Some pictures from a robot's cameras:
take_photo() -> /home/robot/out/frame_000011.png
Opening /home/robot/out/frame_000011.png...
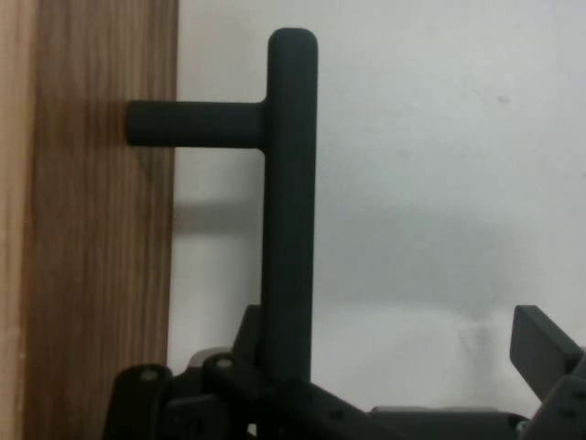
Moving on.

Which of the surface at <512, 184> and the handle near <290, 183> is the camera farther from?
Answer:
the surface at <512, 184>
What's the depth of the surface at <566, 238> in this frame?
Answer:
0.223 m
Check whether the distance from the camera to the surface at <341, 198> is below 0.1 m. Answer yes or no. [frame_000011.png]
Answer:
no
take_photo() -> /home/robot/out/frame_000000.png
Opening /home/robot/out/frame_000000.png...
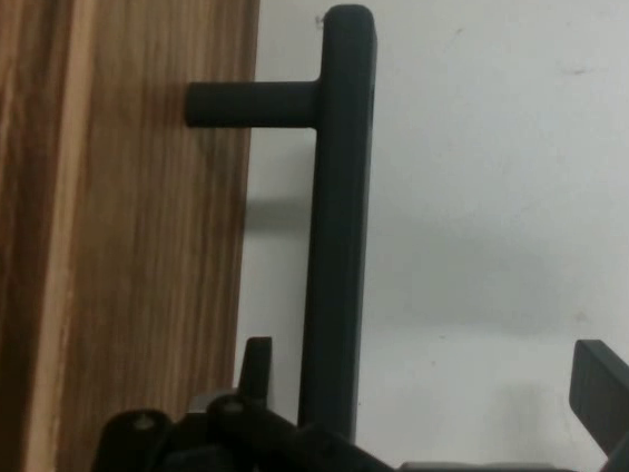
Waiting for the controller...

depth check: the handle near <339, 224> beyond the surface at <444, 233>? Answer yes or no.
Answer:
no
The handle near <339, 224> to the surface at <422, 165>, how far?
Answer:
0.077 m
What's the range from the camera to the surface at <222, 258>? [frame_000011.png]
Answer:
0.231 m
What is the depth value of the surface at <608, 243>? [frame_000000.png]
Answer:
0.235 m
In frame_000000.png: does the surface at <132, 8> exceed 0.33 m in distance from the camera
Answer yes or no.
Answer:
no
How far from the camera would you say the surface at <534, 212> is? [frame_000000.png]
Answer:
0.242 m
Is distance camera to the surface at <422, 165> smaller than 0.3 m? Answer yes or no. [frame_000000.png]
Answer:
yes
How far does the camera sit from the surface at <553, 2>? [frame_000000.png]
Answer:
0.251 m
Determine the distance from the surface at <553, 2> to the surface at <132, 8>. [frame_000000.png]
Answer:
0.160 m
